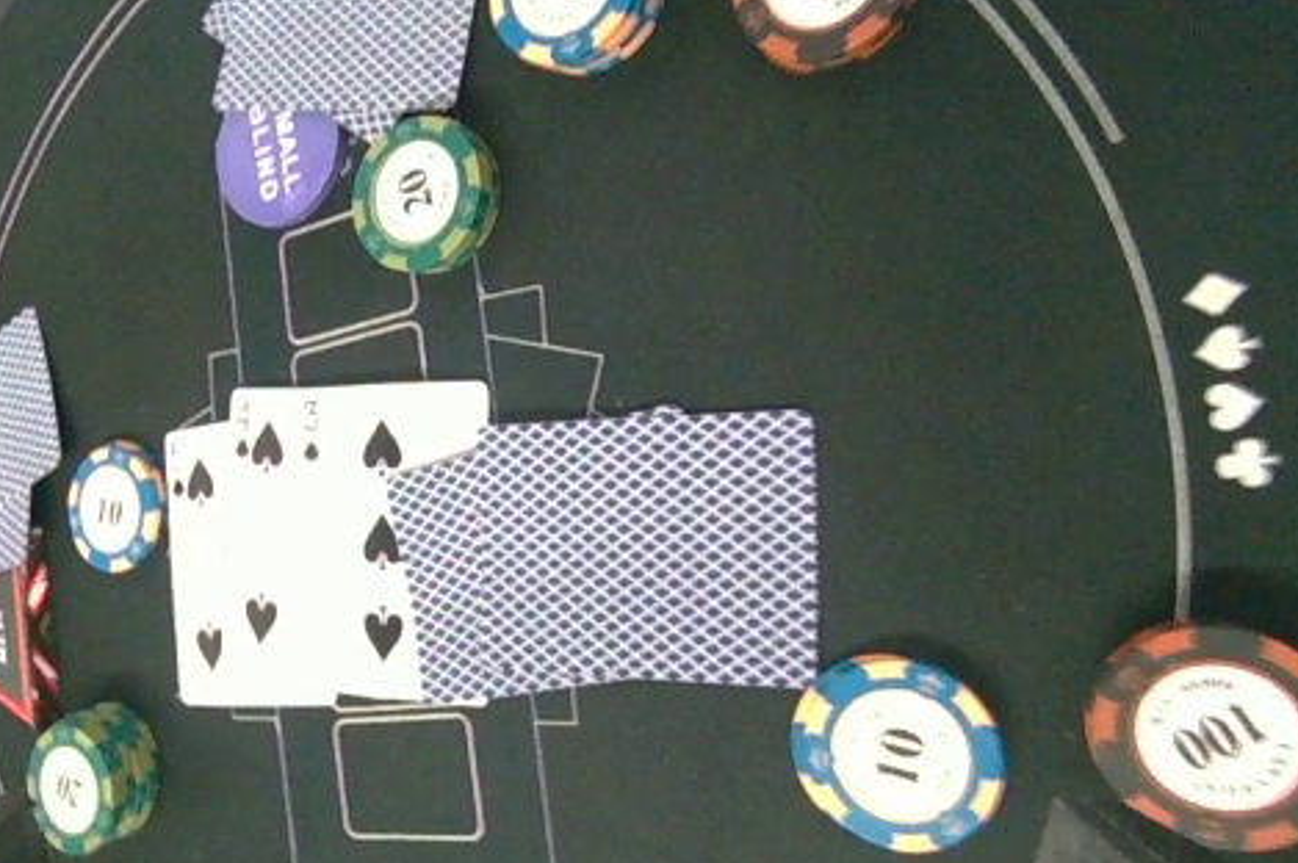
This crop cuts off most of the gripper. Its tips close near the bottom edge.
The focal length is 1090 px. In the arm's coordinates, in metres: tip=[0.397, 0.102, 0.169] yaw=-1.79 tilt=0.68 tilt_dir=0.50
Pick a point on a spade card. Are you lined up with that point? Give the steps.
Spade card: at (333, 443)
Spot straight below the gripper: (876, 662)
Gap right in the image ≈ -0.146 m
Gap up in the image ≈ 0.052 m
Image right, in the arm's axes = (cos(yaw), sin(yaw)) = (cos(-1.79), sin(-1.79)) = (-0.217, -0.976)
Image up, in the arm's axes = (-sin(yaw), cos(yaw)) = (0.976, -0.217)
Move = gap right × image right + gap up × image up = -0.146 × (-0.217, -0.976) + 0.052 × (0.976, -0.217) = (0.082, 0.131) m
New position = tip + move = (0.397, 0.102) + (0.082, 0.131) = (0.479, 0.233) m
Distance to move = √(0.082² + 0.131²) = 0.155 m
Lined up (within 0.02 m)? 0.155 ≥ 0.02, so no
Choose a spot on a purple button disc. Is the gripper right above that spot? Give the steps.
Purple button disc: at (278, 159)
Spot straight below the gripper: (876, 662)
Gap right in the image ≈ -0.166 m
Gap up in the image ≈ 0.136 m
Image right, in the arm's axes = (cos(yaw), sin(yaw)) = (cos(-1.79), sin(-1.79)) = (-0.217, -0.976)
Image up, in the arm's axes = (-sin(yaw), cos(yaw)) = (0.976, -0.217)
Move = gap right × image right + gap up × image up = -0.166 × (-0.217, -0.976) + 0.136 × (0.976, -0.217) = (0.169, 0.133) m
New position = tip + move = (0.397, 0.102) + (0.169, 0.133) = (0.566, 0.235) m
Distance to move = √(0.169² + 0.133²) = 0.215 m
Lined up (within 0.02 m)? 0.215 ≥ 0.02, so no
